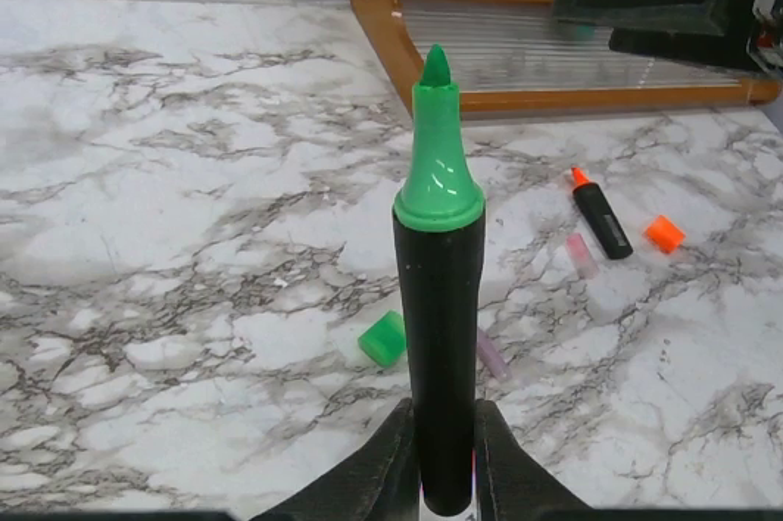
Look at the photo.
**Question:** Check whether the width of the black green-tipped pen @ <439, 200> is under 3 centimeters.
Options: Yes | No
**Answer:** Yes

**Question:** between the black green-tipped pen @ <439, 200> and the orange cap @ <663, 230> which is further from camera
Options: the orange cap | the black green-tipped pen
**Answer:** the orange cap

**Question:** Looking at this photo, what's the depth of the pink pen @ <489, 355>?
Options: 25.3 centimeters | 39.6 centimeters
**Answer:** 39.6 centimeters

